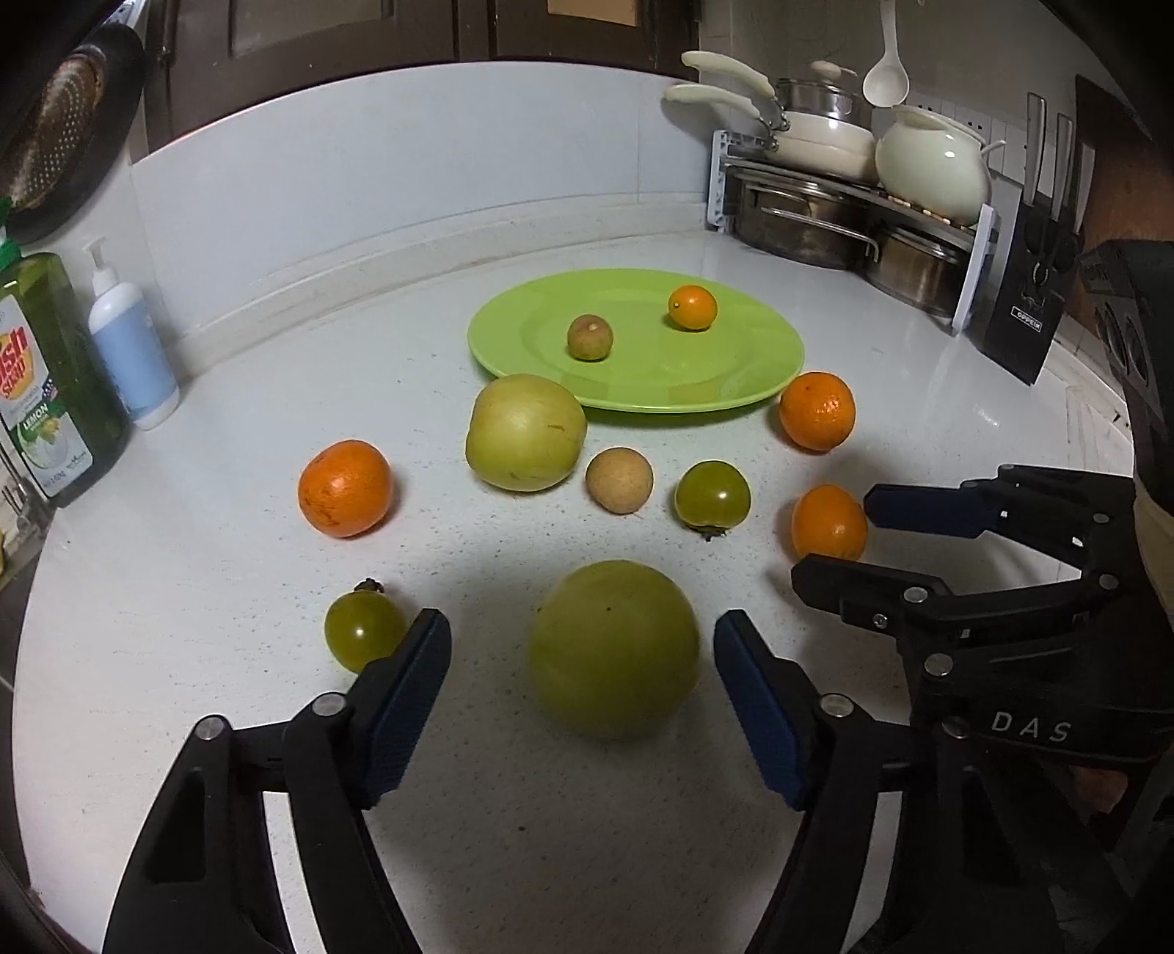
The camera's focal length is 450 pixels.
Width of the small brown fruit located at x=589, y=336 please.
=> 2.8 centimeters.
I want to know how far the green plate is from the camera.
=> 24.3 centimeters.
Which one is more distant from the lens: the small brown fruit located at x=589, y=336 or the large green fruit located at x=613, y=648?
=> The small brown fruit.
How far from the green plate located at x=764, y=368 is the small orange located at x=692, y=307?
=> 7.0 centimeters.
